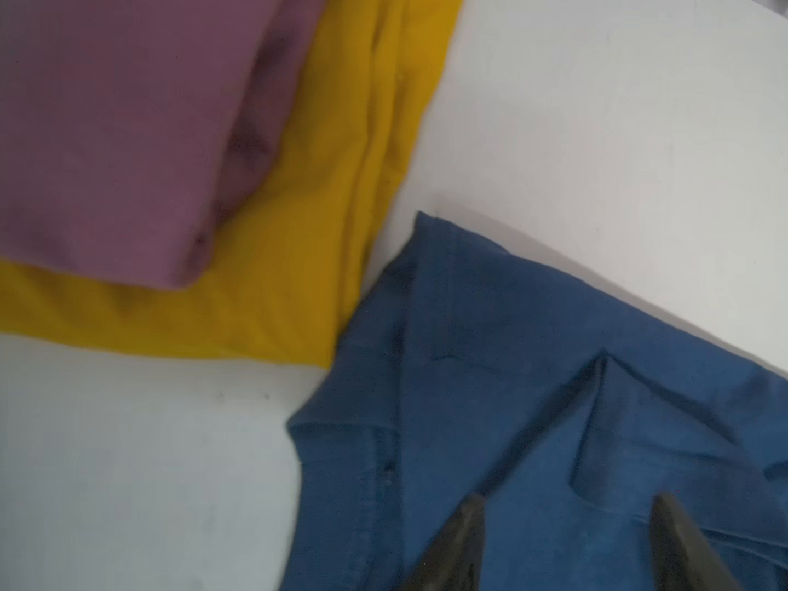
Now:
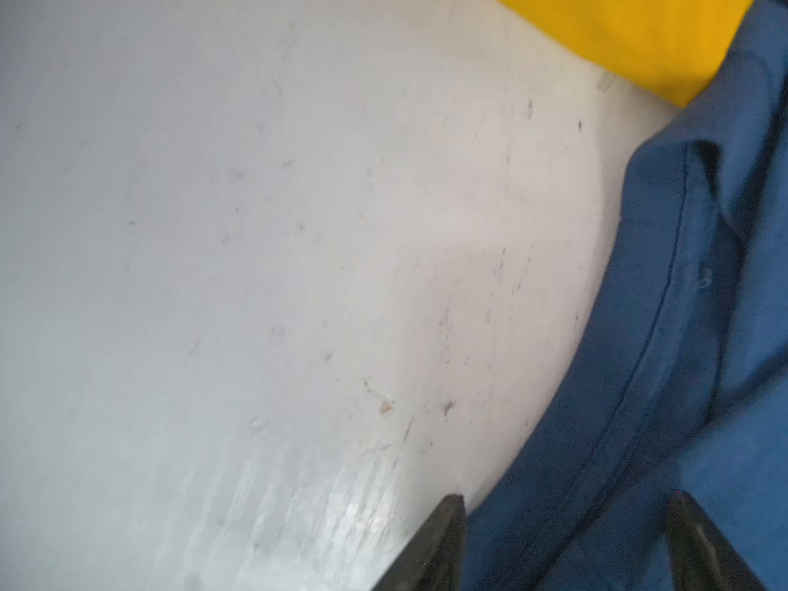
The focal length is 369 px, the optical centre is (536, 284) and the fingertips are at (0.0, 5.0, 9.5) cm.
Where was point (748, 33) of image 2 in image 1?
[350, 334]
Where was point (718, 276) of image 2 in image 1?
[395, 478]
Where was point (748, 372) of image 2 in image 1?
[421, 546]
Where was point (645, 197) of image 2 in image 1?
[314, 446]
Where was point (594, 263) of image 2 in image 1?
[299, 489]
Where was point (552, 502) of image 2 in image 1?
out of view
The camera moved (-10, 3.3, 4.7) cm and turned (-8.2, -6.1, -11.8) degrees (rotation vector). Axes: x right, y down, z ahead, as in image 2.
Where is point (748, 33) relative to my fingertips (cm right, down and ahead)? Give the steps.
Match in image 1: (350, 334)
Lens distortion: small
Corrected for the turn = (350, 334) rotated by (8.2, 6.1, 11.8) degrees = (396, 247)
Disparity in x = 396 - 748 = -352 px
Pixels from centre = 396 - 536 = -140 px
Depth = (focal length * move right - pixels from centre * move ahead) / disparity = (369 * (-10) - (-140) * 4.7) / (-352) = (-3690 - (-658)) / (-352) = -3032 / (-352) = 8.6 cm
Right of the camera ≈ 4.9 cm
Down from the camera ≈ -5.5 cm
Offset = (right, down, depth) - fingertips = (4.9, -5.5, 8.6) - (0.0, 5.0, 9.5) = (4.9, -10.5, -0.9) cm
Would closing now pinch that exact spot? no
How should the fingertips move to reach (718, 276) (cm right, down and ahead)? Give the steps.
Match in image 1: (395, 478)
Lens distortion: small
Corrected for the turn = (395, 478) rotated by (8.2, 6.1, 11.8) degrees = (417, 384)
Disparity in x = 417 - 718 = -301 px
Pixels from centre = 417 - 536 = -119 px
Depth = (focal length * move right - pixels from centre * move ahead) / disparity = (369 * (-10) - (-119) * 4.7) / (-301) = (-3690 - (-559.3)) / (-301) = -3130.7 / (-301) = 10.4 cm
Right of the camera = (x - centre x) * depth / focal length = (718 - 536) * 10.4 / 369 = 5.1 cm
Down from the camera = (y - centre y) * depth / focal length = (276 - 284) * 10.4 / 369 = -0.2 cm
Offset = (right, down, depth) - fingertips = (5.1, -0.2, 10.4) - (0.0, 5.0, 9.5) = (5.1, -5.2, 0.9) cm
Would closing now pinch that exact spot? no
